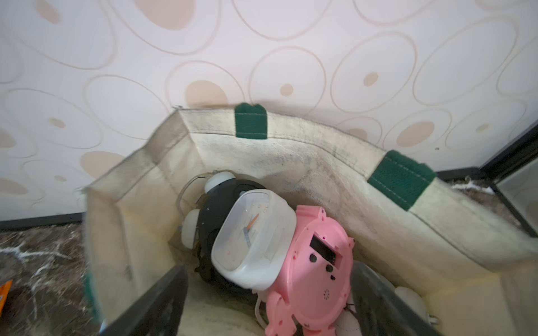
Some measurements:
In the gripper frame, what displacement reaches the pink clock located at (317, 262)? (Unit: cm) Right by 5.3 cm, then down by 9.1 cm, then forward by 7.9 cm.
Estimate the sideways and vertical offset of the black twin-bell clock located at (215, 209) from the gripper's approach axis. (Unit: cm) Left by 7.1 cm, then down by 7.1 cm.
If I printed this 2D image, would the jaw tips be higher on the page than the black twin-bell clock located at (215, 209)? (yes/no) No.
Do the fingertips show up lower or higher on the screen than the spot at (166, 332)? Higher.
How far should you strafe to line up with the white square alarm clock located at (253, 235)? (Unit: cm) Left by 1.5 cm.
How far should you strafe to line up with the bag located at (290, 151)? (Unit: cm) Right by 2.7 cm.
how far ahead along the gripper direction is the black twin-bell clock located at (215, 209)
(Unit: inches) 5.4 in.
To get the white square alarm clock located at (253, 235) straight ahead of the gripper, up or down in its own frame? Down.
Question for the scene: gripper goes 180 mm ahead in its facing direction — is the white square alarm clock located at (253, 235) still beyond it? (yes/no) No.
